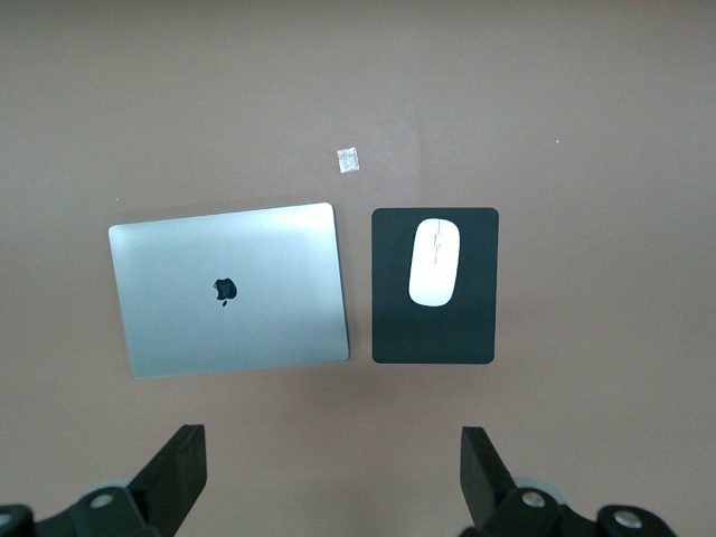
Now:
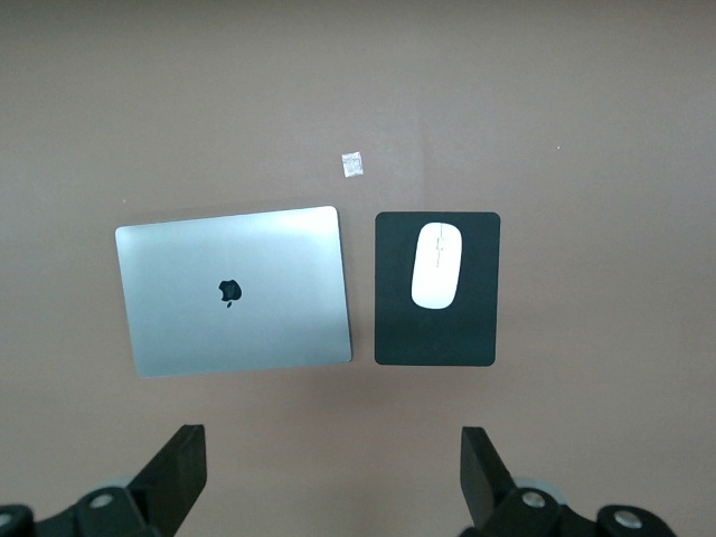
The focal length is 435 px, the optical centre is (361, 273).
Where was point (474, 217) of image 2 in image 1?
[472, 213]
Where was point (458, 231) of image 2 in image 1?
[455, 227]
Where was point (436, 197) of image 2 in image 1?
[434, 193]
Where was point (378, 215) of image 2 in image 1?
[375, 211]
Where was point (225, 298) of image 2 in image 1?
[220, 296]
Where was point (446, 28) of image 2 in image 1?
[443, 20]
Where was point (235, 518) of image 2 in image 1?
[233, 518]
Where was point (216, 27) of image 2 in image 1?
[208, 21]
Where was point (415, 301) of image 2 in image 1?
[413, 298]
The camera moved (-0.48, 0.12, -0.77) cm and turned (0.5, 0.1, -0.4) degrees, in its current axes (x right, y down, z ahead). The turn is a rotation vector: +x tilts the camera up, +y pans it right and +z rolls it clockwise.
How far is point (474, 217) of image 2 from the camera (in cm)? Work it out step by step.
Match in image 1: (472, 213)
Lens distortion: small
Without the rotation = (472, 213) rotated by (-0.5, -0.1, 0.4) degrees = (471, 218)
Shift in x = 471 - 474 = -3 px, too small to triangulate
Depth by eye: about 56.6 cm
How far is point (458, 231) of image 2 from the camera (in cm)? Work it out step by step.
Match in image 1: (455, 227)
Lens distortion: small
Without the rotation = (455, 227) rotated by (-0.5, -0.1, 0.4) degrees = (454, 232)
Shift in x = 454 - 458 = -4 px, too small to triangulate
Depth by eye: about 56.9 cm
